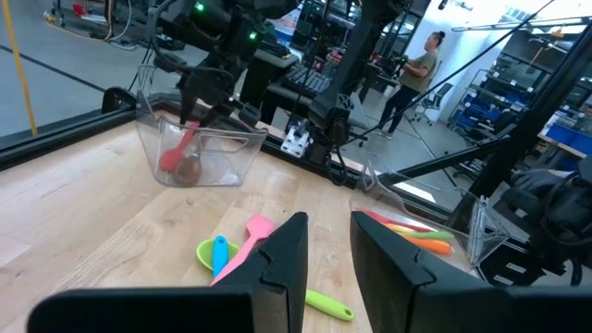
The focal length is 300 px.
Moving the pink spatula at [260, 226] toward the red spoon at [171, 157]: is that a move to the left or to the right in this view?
Left.
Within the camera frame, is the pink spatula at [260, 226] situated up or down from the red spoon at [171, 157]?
Down.
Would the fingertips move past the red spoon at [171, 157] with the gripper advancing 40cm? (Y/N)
Y.
